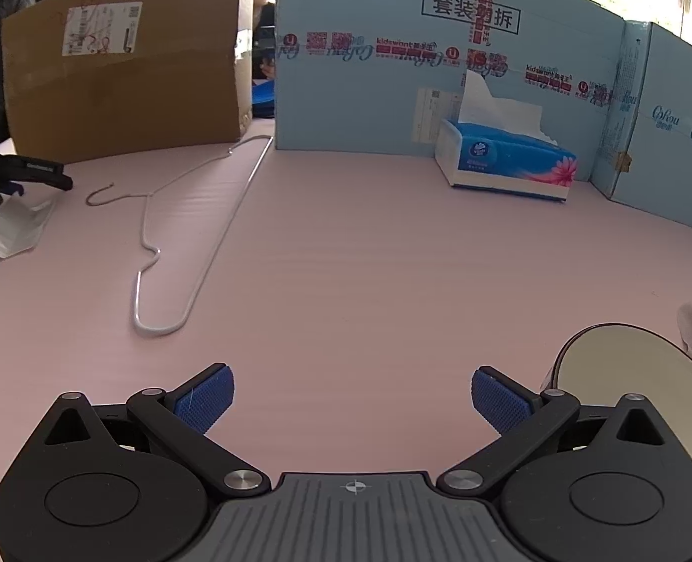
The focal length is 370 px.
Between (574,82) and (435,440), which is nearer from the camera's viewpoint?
(435,440)

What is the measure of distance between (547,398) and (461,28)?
459 millimetres

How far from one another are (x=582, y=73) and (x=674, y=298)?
1.101 feet

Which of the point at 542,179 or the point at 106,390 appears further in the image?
the point at 542,179

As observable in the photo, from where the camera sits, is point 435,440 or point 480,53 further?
point 480,53

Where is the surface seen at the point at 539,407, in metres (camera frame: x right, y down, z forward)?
(0.052, 0.034, 0.087)

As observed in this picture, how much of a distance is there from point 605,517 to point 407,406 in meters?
0.141

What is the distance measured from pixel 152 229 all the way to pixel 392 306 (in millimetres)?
221

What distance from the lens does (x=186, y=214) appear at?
0.323m

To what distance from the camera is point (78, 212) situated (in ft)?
1.072

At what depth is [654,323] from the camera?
9.12 inches

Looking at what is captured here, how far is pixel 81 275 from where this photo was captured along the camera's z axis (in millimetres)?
244

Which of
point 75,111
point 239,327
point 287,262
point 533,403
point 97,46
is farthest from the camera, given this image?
point 75,111

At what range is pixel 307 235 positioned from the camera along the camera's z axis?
0.984 feet

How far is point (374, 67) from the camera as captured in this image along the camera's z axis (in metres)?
0.407

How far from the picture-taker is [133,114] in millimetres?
443

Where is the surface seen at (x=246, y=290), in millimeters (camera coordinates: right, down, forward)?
(-66, 6, 242)

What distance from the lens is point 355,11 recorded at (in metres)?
0.365

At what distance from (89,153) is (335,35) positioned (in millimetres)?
411

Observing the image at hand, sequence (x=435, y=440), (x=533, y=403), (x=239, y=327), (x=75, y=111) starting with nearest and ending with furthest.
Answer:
(x=533, y=403), (x=435, y=440), (x=239, y=327), (x=75, y=111)

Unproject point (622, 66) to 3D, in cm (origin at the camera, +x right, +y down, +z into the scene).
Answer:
(39.6, -31.2, 35.7)

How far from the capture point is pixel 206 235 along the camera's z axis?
0.295m

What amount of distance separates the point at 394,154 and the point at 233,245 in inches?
10.98
